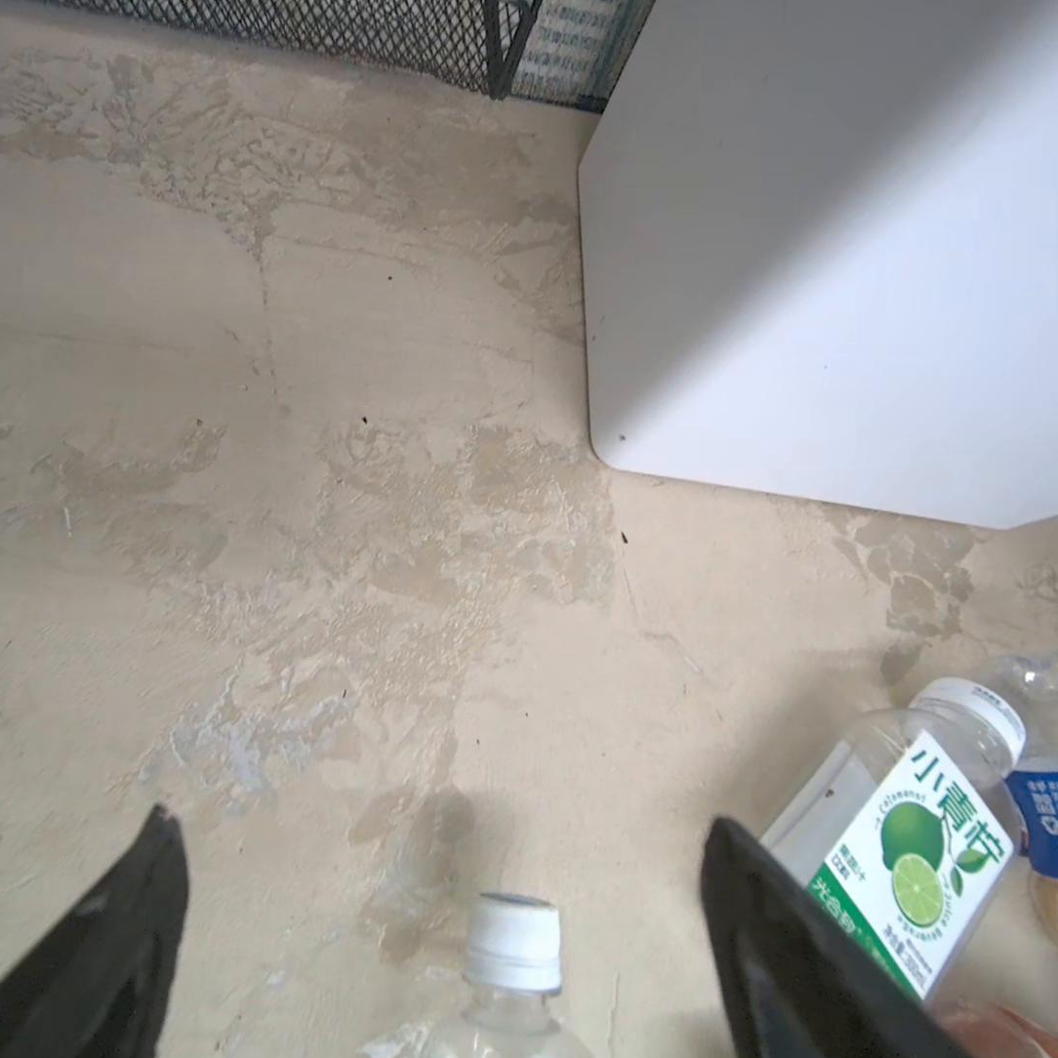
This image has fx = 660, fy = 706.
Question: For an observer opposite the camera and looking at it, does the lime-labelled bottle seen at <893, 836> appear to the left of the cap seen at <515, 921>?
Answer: yes

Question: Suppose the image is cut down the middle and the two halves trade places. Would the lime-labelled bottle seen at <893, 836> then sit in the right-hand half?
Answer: no

